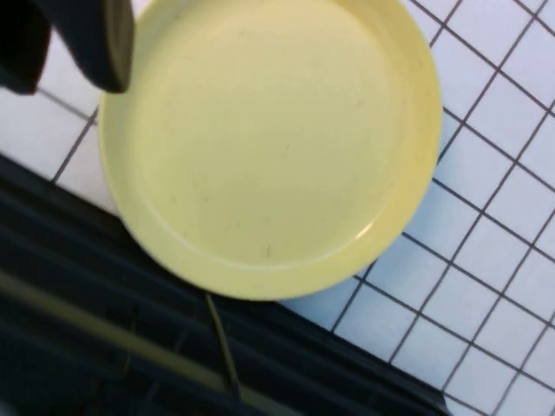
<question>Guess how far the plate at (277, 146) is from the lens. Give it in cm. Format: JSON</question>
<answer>{"result_cm": 32.7}</answer>
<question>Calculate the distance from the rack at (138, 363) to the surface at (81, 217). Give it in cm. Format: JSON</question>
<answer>{"result_cm": 12.9}</answer>
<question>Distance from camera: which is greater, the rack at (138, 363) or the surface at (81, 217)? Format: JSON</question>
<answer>{"result": "surface at (81, 217)"}</answer>
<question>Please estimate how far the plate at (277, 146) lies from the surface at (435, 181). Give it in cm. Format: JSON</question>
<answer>{"result_cm": 13.0}</answer>
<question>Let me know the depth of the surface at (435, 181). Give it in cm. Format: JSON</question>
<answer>{"result_cm": 38.4}</answer>
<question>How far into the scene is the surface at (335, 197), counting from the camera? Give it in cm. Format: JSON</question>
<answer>{"result_cm": 34.2}</answer>
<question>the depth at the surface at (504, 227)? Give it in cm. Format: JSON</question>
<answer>{"result_cm": 40.5}</answer>
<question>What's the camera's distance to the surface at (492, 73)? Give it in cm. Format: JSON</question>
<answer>{"result_cm": 37.7}</answer>
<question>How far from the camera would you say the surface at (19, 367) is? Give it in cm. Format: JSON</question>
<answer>{"result_cm": 30.4}</answer>
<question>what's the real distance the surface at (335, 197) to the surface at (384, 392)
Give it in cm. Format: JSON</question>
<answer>{"result_cm": 14.6}</answer>
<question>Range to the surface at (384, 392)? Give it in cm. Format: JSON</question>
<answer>{"result_cm": 37.2}</answer>
